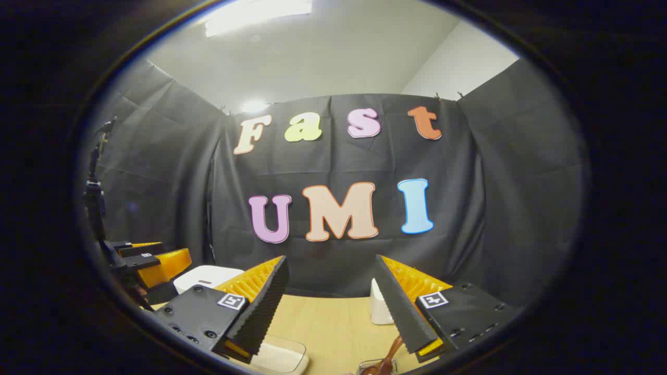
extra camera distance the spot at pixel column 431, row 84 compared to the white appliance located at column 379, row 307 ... 76 centimetres
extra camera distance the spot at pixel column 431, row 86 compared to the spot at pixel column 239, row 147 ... 18 centimetres
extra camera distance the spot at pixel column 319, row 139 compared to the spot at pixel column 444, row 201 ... 19 centimetres
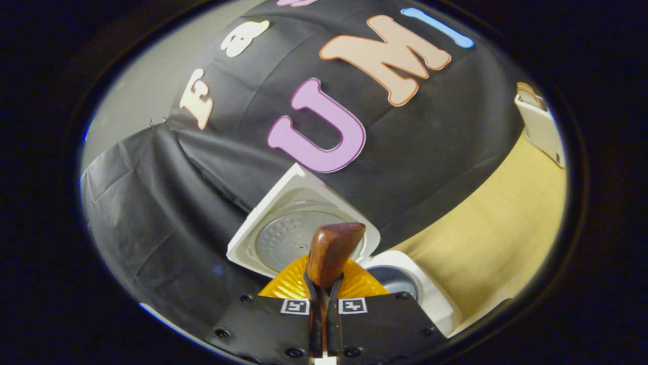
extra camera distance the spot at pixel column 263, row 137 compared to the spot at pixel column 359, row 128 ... 8 centimetres
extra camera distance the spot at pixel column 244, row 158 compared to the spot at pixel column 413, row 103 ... 21 centimetres
